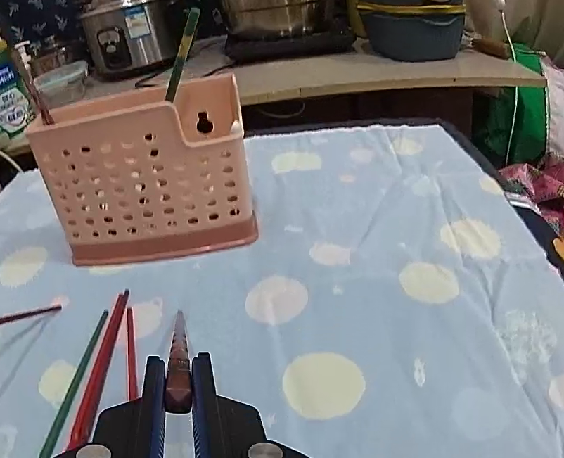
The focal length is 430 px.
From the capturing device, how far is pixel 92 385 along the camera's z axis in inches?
10.67

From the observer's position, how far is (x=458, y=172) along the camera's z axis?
0.472 meters

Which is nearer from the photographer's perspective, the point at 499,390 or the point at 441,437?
the point at 441,437

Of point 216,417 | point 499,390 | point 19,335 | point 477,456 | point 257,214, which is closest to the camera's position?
point 216,417

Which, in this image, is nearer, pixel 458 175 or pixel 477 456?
pixel 477 456

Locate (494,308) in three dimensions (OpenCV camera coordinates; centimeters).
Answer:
(16.5, 5.5, 30.1)

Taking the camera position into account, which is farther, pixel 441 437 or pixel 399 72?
pixel 399 72

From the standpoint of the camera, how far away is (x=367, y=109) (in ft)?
2.590

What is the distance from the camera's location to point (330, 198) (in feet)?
1.466

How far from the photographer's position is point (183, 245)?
390 mm

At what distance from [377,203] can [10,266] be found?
38.9cm

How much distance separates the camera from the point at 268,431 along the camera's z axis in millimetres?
241

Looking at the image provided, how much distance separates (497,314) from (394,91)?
57.9 cm

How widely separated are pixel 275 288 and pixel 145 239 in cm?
13.0

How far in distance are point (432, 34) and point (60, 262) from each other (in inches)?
29.26

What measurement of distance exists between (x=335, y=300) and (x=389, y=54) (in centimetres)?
65.5

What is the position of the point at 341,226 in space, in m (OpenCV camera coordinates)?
(0.055, -0.002, 0.403)

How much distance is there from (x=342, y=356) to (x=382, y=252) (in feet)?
0.369

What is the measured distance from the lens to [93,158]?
334 mm

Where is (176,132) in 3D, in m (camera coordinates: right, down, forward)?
(-0.081, -0.077, 0.333)

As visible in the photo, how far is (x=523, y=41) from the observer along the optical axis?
1.076 meters

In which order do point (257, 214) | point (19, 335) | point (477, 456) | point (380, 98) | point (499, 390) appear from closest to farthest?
point (477, 456), point (499, 390), point (19, 335), point (257, 214), point (380, 98)

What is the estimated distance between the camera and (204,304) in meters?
0.334
